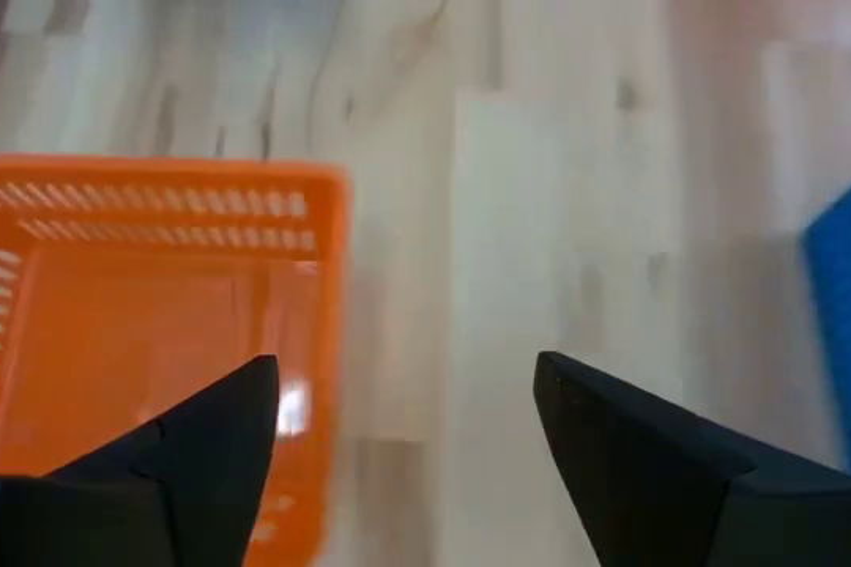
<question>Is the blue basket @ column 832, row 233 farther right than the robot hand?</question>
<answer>Yes.</answer>
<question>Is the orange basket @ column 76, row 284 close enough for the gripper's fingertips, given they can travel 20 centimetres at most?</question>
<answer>Yes.</answer>
